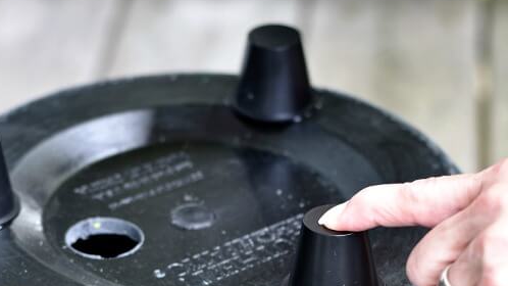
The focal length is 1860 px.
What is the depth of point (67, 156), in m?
0.92
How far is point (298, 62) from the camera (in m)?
0.91
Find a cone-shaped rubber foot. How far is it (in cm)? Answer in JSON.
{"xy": [333, 273], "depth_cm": 75.2}
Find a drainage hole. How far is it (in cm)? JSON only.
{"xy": [104, 238], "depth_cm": 87.4}
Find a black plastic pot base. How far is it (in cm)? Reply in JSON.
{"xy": [180, 209], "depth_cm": 87.6}
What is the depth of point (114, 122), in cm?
93.9
